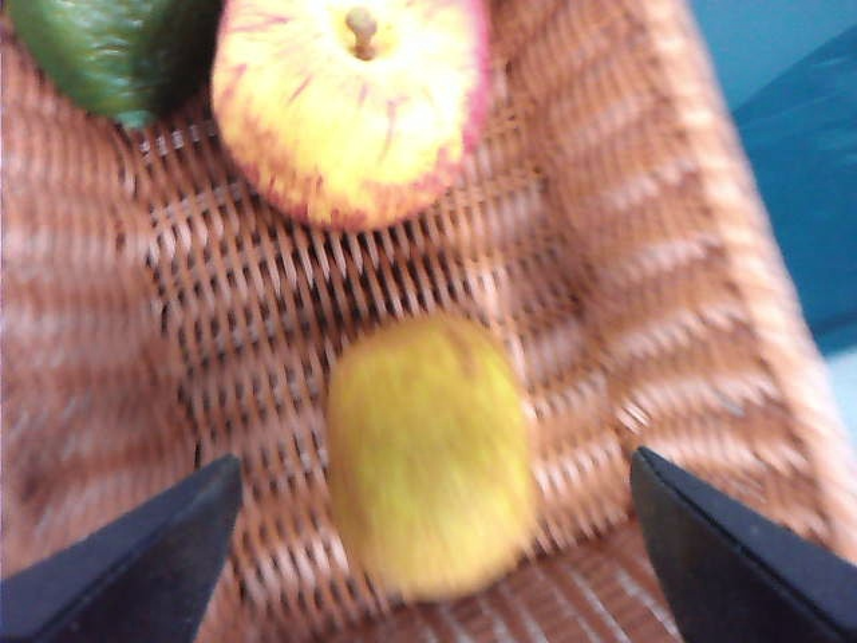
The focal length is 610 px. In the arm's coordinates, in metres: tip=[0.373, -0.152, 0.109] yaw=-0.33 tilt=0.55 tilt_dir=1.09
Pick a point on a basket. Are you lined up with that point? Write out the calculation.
Basket: at (180, 320)
Going straight down, the gripper lands at: (435, 464)
Offset right in the picture: about -0.076 m
Offset up in the picture: about 0.043 m
Picture right, in the arm's axes = (cos(yaw), sin(yaw)) = (cos(-0.33), sin(-0.33)) = (0.946, -0.324)
Picture up, in the arm's axes = (-sin(yaw), cos(yaw)) = (0.324, 0.946)
Move = offset right * picture right + offset up * picture up = -0.076 * (0.946, -0.324) + 0.043 * (0.324, 0.946) = (-0.058, 0.065) m
New position = tip + move = (0.373, -0.152) + (-0.058, 0.065) = (0.315, -0.087) m
Length of the move = sqrt((-0.058)^2 + 0.065^2) = 0.087 m
Lined up (within 0.02 m)? 0.087 >= 0.02, so no
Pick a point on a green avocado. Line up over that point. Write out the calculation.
Green avocado: at (126, 59)
Going straight down, the gripper lands at: (435, 464)
Offset right in the picture: about -0.080 m
Offset up in the picture: about 0.104 m
Picture right, in the arm's axes = (cos(yaw), sin(yaw)) = (cos(-0.33), sin(-0.33)) = (0.946, -0.324)
Picture up, in the arm's axes = (-sin(yaw), cos(yaw)) = (0.324, 0.946)
Move = offset right * picture right + offset up * picture up = -0.080 * (0.946, -0.324) + 0.104 * (0.324, 0.946) = (-0.042, 0.124) m
New position = tip + move = (0.373, -0.152) + (-0.042, 0.124) = (0.331, -0.028) m
Length of the move = sqrt((-0.042)^2 + 0.124^2) = 0.131 m
Lined up to begin with (within 0.02 m)? 0.131 >= 0.02, so no
